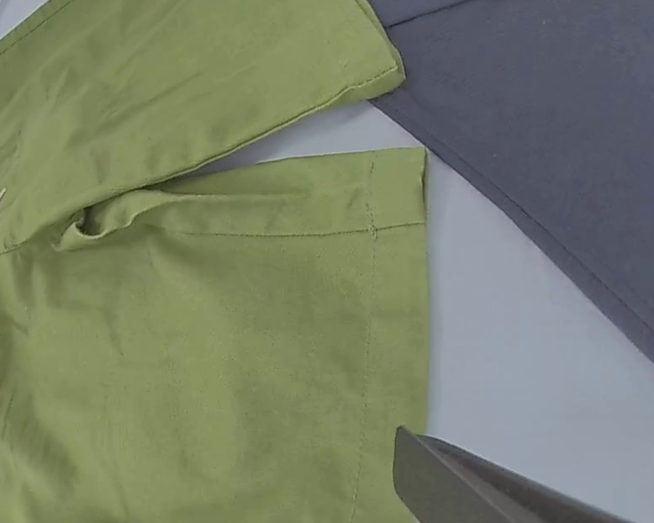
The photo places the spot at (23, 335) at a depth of 226 mm.
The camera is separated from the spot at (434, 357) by 155 mm.
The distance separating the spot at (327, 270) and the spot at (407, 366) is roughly 48 mm.
